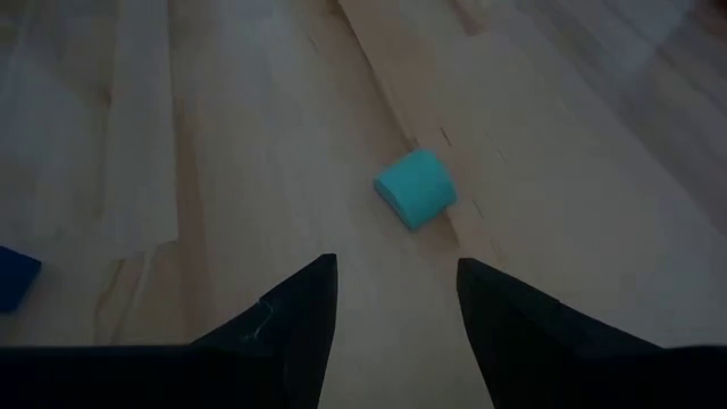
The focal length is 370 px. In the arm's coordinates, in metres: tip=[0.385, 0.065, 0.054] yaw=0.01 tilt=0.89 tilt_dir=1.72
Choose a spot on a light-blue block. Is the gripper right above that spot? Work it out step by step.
Light-blue block: at (415, 186)
Where the gripper would land: (416, 320)
Error right in the image ≈ 0.004 m
Error up in the image ≈ 0.061 m
Image right, in the arm's axes = (cos(yaw), sin(yaw)) = (cos(0.01), sin(0.01)) = (1.000, 0.010)
Image up, in the arm's axes = (-sin(yaw), cos(yaw)) = (-0.010, 1.000)
Move = error right × image right + error up × image up = 0.004 × (1.000, 0.010) + 0.061 × (-0.010, 1.000) = (0.003, 0.061) m
Target = tip + move = (0.385, 0.065) + (0.003, 0.061) = (0.388, 0.126) m
Length of the move = √(0.003² + 0.061²) = 0.061 m
Lined up (within 0.02 m)? 0.061 ≥ 0.02, so no
